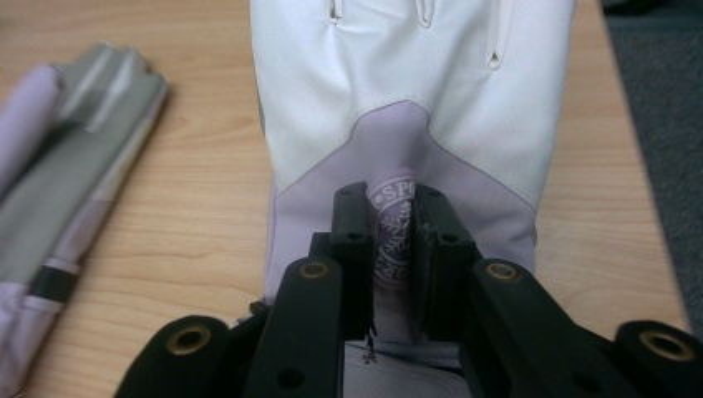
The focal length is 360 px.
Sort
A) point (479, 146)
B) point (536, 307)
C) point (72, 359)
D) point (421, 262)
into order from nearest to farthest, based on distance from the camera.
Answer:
point (536, 307) → point (421, 262) → point (479, 146) → point (72, 359)

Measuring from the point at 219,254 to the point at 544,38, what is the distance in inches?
7.05

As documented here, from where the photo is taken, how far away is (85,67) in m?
0.268

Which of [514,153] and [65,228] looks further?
[65,228]

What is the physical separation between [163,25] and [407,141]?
31.3cm

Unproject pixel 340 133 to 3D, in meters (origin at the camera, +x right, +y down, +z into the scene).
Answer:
(-0.003, -0.018, 0.100)

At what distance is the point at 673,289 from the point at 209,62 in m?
0.314

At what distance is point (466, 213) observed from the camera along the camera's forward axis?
0.116 metres

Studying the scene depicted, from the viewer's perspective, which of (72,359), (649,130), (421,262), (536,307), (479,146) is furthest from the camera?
(649,130)

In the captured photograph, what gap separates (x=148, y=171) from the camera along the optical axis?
9.30 inches

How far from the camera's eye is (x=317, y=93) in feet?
0.335

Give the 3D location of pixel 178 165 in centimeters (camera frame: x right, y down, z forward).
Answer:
(-11.3, -2.2, 23.4)

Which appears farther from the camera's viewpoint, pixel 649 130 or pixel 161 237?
pixel 649 130

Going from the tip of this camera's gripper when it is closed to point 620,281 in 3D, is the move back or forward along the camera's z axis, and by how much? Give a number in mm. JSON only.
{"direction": "forward", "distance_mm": 48}

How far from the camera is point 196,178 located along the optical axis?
0.745 ft

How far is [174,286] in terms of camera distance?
0.641 ft

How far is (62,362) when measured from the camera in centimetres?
18.6

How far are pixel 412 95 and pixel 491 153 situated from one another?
35 mm

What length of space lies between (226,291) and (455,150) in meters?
0.140

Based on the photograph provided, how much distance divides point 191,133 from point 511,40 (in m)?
0.207

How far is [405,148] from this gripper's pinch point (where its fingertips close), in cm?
2.7

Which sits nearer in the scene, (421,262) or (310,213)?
(421,262)

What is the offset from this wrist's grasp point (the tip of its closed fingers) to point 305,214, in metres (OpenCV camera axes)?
(-0.023, -0.001, 0.005)

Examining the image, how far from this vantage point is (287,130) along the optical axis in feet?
0.370

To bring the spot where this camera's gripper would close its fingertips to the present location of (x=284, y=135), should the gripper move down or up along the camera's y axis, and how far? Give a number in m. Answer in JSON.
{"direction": "up", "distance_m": 0.027}

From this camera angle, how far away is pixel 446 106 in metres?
0.108

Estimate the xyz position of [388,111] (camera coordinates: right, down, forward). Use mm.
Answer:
(10, -22, 93)
